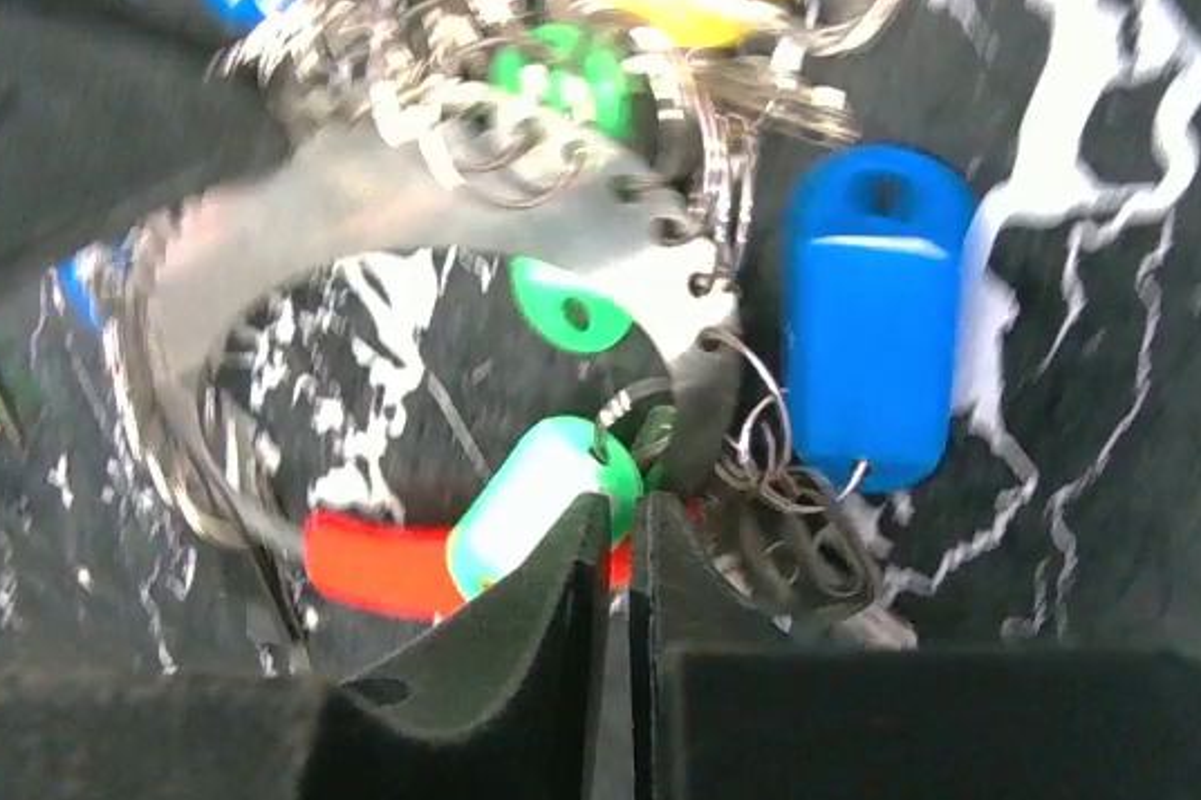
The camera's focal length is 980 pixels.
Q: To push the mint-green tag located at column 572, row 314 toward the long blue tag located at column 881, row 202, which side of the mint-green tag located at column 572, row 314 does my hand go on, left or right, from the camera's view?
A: left
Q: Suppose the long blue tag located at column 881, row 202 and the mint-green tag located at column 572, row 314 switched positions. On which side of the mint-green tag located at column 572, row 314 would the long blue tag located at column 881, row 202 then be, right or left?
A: left
